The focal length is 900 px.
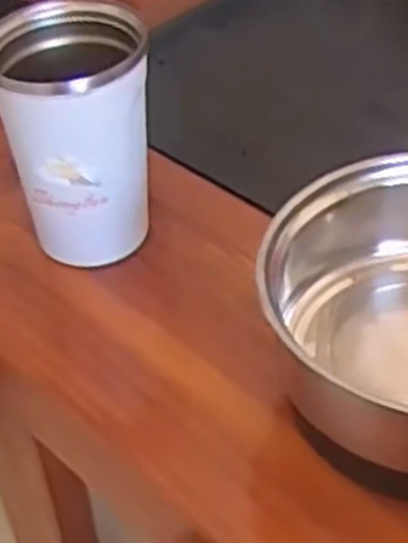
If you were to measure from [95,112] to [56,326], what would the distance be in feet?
0.373

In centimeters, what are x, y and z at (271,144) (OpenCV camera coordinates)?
(4.4, -8.4, 62.2)

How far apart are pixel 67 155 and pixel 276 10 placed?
1.129ft

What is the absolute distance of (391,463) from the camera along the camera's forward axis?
405mm

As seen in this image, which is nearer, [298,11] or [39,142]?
[39,142]

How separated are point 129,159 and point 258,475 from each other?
0.180 meters

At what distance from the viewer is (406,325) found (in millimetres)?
436

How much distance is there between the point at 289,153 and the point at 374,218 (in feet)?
0.698

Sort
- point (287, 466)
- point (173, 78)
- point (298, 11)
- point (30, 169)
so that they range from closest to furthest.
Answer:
point (287, 466)
point (30, 169)
point (173, 78)
point (298, 11)

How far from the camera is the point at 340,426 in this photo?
406 mm

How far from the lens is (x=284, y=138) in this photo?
0.628m

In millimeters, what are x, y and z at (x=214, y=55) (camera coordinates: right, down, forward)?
(6, -163, 706)

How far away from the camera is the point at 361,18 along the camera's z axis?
0.732 metres

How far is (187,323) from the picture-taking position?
49.6 cm

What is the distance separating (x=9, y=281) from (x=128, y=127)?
0.368ft

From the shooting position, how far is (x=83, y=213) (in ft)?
1.594

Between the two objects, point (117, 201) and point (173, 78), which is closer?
point (117, 201)

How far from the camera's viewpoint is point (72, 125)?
1.489 feet

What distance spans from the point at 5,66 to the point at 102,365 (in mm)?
164

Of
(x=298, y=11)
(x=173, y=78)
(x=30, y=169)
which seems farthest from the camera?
(x=298, y=11)

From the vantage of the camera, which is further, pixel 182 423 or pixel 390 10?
pixel 390 10

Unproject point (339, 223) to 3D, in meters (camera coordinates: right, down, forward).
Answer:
(0.058, -0.020, 0.403)

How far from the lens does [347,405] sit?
40.5 centimetres
